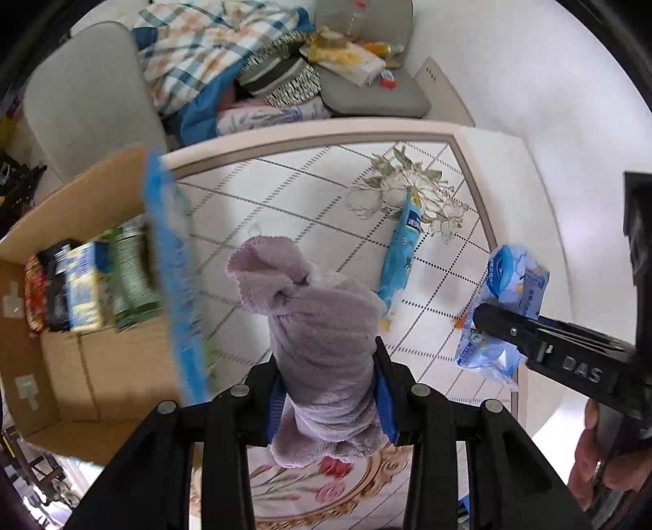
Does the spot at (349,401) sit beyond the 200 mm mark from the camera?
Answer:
No
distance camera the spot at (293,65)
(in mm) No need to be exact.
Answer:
578 mm
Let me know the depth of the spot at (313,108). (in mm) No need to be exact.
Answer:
715 mm
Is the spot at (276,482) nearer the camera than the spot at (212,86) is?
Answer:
Yes
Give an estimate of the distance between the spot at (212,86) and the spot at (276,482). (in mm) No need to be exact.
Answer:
871 mm
